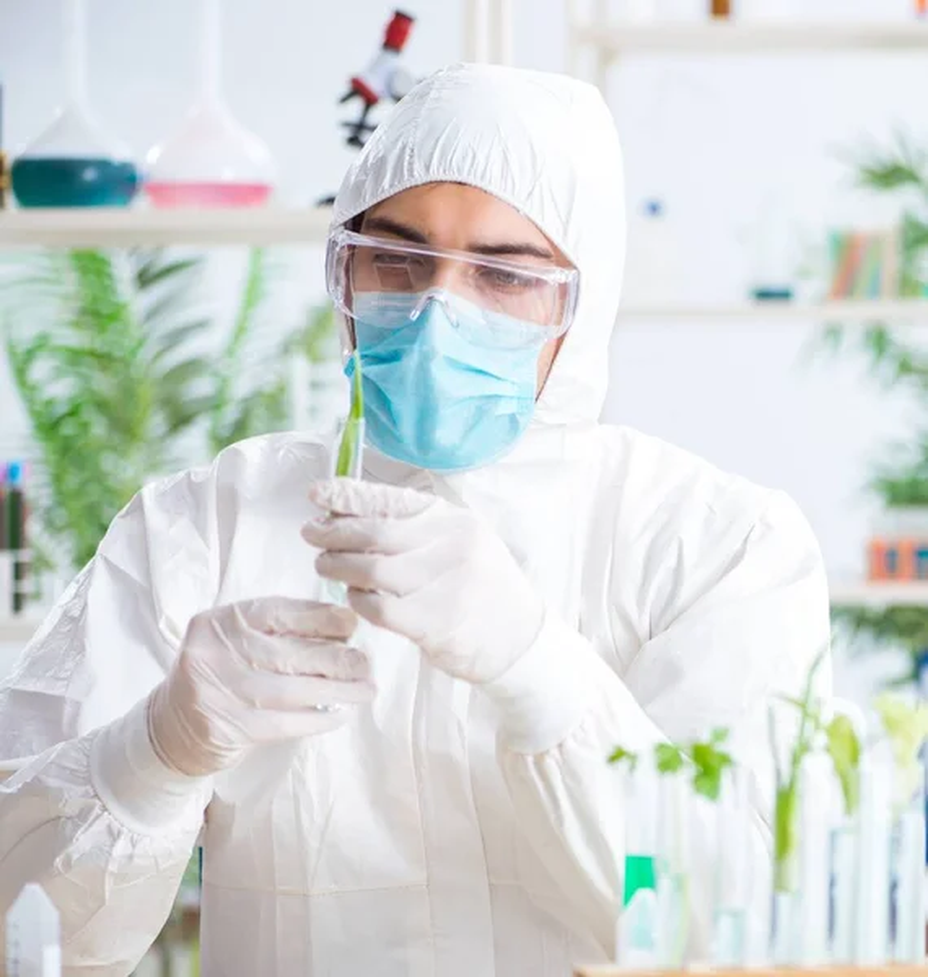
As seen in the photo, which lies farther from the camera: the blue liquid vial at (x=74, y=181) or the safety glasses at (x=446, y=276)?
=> the blue liquid vial
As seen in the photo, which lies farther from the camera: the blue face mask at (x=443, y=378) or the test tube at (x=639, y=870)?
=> the blue face mask
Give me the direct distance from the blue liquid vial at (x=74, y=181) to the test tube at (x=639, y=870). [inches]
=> 50.5 inches
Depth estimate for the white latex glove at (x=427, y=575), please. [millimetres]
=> 1386 millimetres
